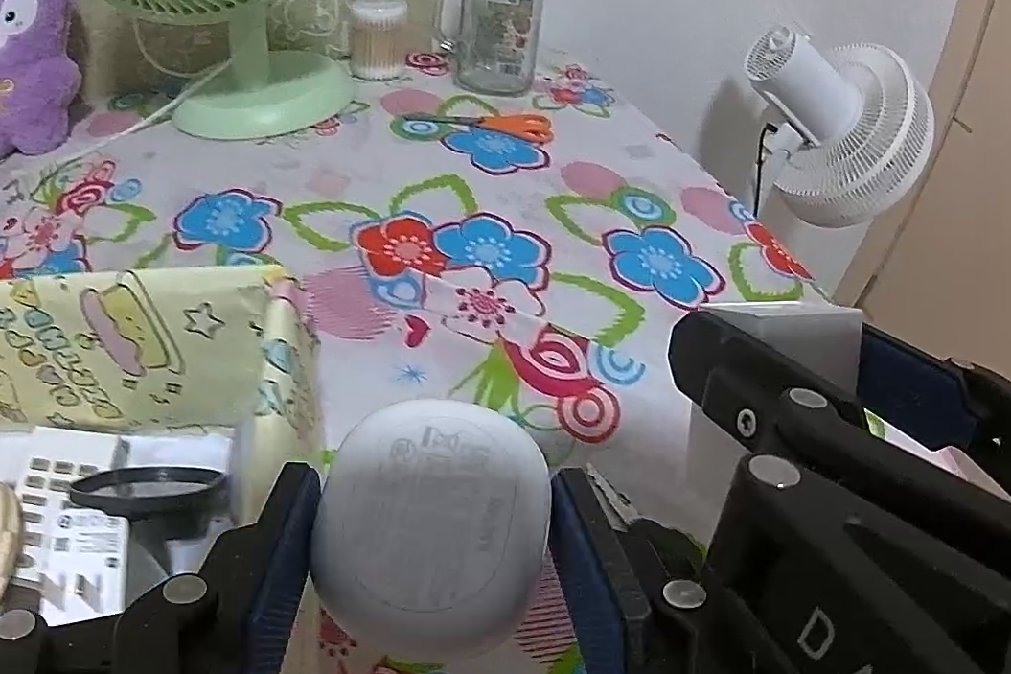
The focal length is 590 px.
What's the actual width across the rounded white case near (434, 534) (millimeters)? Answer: 43 millimeters
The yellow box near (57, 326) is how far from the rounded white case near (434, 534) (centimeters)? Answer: 17 centimeters
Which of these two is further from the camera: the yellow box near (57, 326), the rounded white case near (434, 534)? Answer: the yellow box
